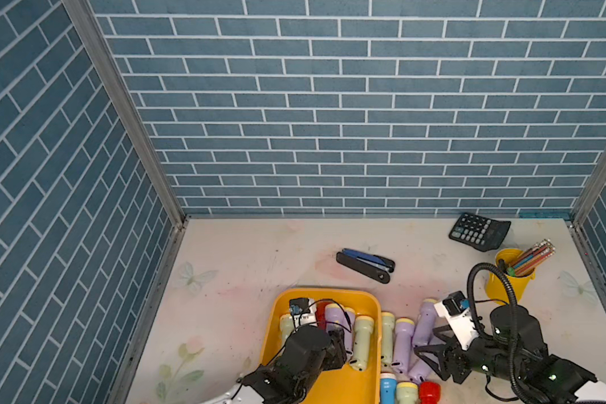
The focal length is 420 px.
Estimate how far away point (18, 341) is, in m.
0.690
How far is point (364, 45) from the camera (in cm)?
90.3
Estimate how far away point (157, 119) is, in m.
1.040
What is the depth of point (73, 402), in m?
0.823
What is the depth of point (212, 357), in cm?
96.0
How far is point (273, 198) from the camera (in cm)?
123.3
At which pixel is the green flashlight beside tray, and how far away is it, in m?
(388, 318), 0.978 m
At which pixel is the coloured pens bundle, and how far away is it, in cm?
(538, 253), 94.9 cm
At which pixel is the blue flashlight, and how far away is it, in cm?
(389, 386), 87.8 cm
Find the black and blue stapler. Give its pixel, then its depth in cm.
(378, 268), 110.1 cm
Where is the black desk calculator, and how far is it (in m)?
(484, 235), 1.173 m
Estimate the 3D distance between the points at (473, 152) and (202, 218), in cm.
80.4
